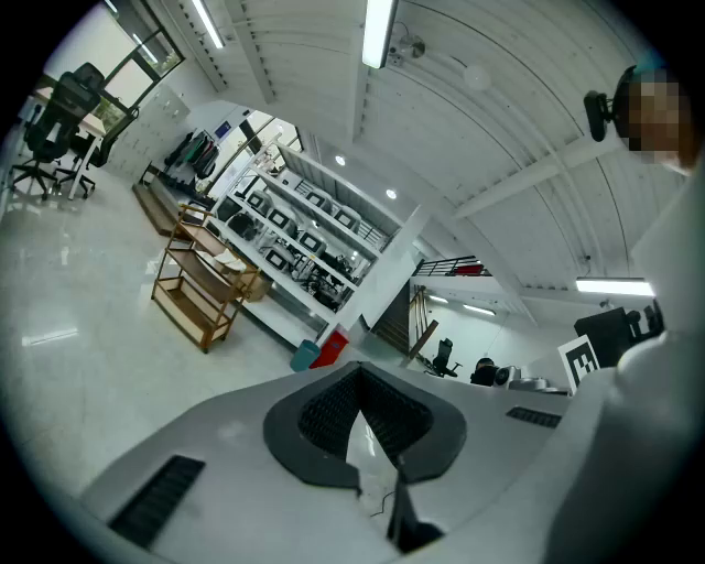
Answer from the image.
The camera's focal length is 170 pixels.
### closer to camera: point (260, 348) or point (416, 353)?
point (260, 348)

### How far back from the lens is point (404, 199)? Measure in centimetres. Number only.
577

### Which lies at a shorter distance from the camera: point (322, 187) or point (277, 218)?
point (277, 218)

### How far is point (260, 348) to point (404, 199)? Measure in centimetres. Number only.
636

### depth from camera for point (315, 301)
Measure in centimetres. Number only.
185

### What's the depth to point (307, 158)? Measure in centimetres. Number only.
158

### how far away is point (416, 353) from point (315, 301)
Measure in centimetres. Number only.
367

